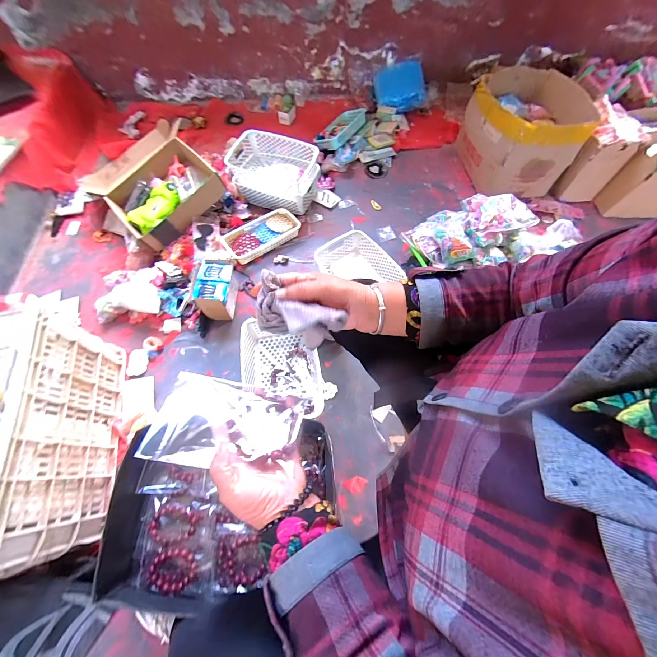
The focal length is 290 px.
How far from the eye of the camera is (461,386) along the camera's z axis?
0.263m

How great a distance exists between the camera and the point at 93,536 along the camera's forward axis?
62.1 cm

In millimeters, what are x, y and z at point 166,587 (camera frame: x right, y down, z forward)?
(-305, 486, 539)

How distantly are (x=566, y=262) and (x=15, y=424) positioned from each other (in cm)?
83.3

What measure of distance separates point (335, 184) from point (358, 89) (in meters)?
0.703

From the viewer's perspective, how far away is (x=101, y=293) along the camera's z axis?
37.33 inches

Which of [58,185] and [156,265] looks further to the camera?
[58,185]

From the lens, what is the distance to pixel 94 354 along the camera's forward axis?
73.1cm

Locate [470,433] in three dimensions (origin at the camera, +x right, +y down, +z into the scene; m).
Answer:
(0.110, 0.082, 0.223)

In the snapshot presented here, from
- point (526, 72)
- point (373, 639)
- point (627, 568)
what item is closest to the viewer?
point (627, 568)

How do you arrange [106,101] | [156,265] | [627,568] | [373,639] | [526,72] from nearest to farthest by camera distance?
1. [627,568]
2. [373,639]
3. [156,265]
4. [526,72]
5. [106,101]

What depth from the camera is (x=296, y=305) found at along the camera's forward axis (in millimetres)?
324

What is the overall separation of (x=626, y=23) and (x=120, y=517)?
100.99 inches

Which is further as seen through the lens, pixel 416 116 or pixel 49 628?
pixel 416 116

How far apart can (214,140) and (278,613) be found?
1641 millimetres

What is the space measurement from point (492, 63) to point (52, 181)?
79.52 inches

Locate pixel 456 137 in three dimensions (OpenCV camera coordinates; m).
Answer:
(0.591, -0.885, 1.327)

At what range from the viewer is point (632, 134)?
0.971m

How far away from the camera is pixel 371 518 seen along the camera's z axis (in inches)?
26.78

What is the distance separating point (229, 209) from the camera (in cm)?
107.6

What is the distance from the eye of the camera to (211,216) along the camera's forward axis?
1.027 meters

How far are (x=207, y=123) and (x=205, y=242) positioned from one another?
2.799ft

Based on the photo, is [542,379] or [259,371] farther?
[259,371]
